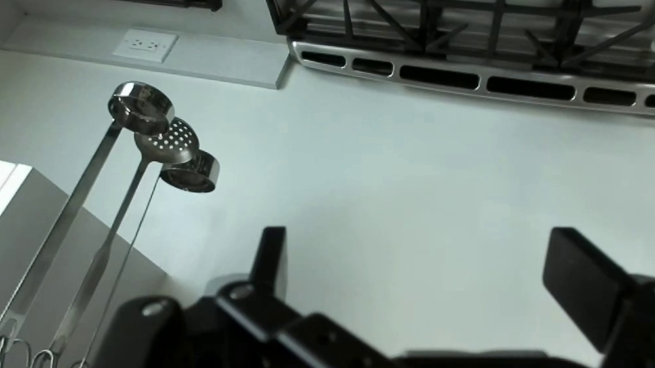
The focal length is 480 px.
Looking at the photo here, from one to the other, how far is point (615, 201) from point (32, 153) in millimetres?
1028

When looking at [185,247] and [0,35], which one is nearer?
[185,247]

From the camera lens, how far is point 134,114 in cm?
50.9

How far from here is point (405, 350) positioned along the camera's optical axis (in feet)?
2.267

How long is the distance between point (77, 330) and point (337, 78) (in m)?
0.618

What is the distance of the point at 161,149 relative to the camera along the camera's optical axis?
22.01 inches

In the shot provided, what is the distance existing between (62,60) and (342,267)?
757mm

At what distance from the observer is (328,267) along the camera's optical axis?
76.2 centimetres

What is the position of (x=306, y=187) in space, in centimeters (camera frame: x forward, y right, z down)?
(83.0, -3.7, 0.7)

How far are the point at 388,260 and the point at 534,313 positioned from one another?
0.727ft

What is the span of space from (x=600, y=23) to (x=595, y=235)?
31.1cm

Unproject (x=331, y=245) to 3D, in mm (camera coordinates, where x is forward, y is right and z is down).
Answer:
(778, 7, 99)

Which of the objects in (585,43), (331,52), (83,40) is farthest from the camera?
(83,40)

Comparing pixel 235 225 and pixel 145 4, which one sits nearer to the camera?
pixel 235 225

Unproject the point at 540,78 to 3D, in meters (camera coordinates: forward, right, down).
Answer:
(0.770, 0.337, -0.167)

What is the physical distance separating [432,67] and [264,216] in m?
0.380

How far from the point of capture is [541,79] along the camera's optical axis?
0.774m

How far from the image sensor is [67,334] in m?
0.500

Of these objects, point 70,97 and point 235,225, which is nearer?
point 235,225

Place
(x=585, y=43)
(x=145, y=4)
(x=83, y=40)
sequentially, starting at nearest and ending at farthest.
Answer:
(x=585, y=43), (x=145, y=4), (x=83, y=40)

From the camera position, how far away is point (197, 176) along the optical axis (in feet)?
2.073

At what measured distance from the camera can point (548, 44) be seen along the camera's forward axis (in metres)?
0.753

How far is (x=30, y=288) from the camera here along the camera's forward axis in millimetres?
445
